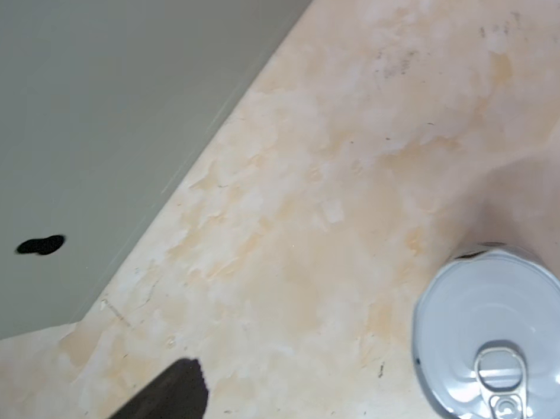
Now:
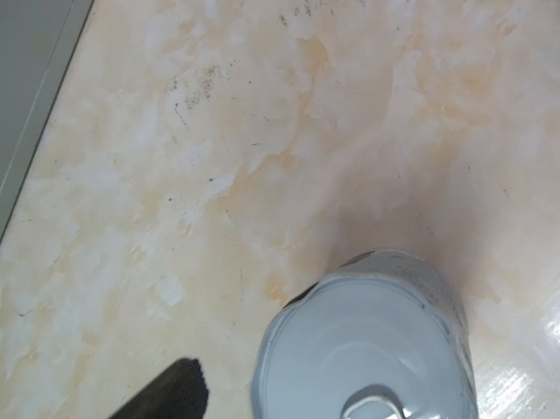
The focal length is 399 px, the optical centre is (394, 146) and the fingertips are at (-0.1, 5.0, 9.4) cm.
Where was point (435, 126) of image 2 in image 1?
out of view
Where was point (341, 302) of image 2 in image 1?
[500, 272]
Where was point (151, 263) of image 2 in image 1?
[324, 185]
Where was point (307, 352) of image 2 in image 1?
[462, 296]
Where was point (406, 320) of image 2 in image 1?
[548, 305]
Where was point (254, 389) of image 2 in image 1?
[416, 306]
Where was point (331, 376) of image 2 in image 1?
[477, 321]
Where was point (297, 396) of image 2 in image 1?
[446, 325]
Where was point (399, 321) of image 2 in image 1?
[542, 303]
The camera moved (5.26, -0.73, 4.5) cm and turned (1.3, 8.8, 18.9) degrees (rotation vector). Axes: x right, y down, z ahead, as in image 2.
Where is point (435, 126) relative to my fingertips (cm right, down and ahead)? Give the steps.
Same point in image 1: out of view, so can't triangulate
Estimated depth ≈ 19.6 cm
Right of the camera = (x − centre x) × depth / focal length = (435 − 394) × 19.6 / 399 = 2.0 cm
Down from the camera = (y − centre y) × depth / focal length = (126 − 146) × 19.6 / 399 = -1.0 cm
From the fingertips = (right, down, depth) − fingertips = (2.0, -1.0, 19.6) − (-0.1, 5.0, 9.4) = (2.1, -6.0, 10.2) cm
Between the fingers? no
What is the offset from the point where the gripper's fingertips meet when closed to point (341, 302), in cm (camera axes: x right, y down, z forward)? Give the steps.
Same point in image 1: (500, 272)
Lens distortion: small
With the camera's turn undone = (500, 272) rotated by (-1.3, -8.8, -18.9) degrees = (473, 247)
Disparity in x = 473 − 341 = 132 px
Pixels from centre = 473 − 394 = 79 px
Depth = (focal length × move right − pixels from centre × move ahead) / disparity = (399 × 5.26 − 79 × 4.5) / 132 = (2098.74 − 355.5) / 132 = 1743.24 / 132 = 13.2 cm
Right of the camera ≈ -1.8 cm
Down from the camera ≈ 4.9 cm
From the fingertips = (right, down, depth) − fingertips = (-1.8, 4.9, 13.2) − (-0.1, 5.0, 9.4) = (-1.7, -0.1, 3.8) cm
Between the fingers? no
